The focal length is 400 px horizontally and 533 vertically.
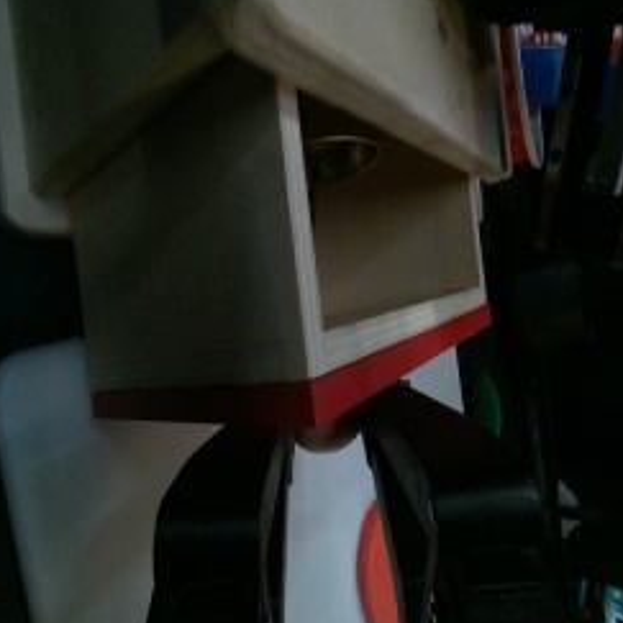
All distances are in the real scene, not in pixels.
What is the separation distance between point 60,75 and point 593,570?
851 millimetres

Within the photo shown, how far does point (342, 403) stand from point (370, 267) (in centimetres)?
9.5

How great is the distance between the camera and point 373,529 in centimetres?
23.2

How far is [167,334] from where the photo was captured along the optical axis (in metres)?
0.09

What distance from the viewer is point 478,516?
71mm

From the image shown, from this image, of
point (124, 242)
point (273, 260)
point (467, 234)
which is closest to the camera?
point (273, 260)

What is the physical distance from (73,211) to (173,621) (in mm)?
87

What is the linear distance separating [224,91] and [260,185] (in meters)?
0.02

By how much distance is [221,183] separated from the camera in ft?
0.25

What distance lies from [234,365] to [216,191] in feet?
0.09

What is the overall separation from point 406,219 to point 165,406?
105mm

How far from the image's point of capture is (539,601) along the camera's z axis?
0.07 meters

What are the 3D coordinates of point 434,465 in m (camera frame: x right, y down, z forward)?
(0.024, 0.023, 0.078)

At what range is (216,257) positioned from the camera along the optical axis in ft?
0.26

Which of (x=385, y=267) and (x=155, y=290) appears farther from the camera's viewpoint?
(x=385, y=267)

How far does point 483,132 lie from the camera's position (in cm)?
13.3

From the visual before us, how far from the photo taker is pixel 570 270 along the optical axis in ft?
1.54

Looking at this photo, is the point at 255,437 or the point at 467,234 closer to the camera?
the point at 255,437

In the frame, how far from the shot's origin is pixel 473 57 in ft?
0.43

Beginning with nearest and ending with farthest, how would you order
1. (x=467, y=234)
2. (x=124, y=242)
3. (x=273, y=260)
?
(x=273, y=260)
(x=124, y=242)
(x=467, y=234)

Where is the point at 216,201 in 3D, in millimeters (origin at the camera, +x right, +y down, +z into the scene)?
(-18, -16, 78)

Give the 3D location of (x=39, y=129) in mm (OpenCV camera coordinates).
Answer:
(-68, -34, 100)

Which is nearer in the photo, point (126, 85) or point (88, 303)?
point (126, 85)
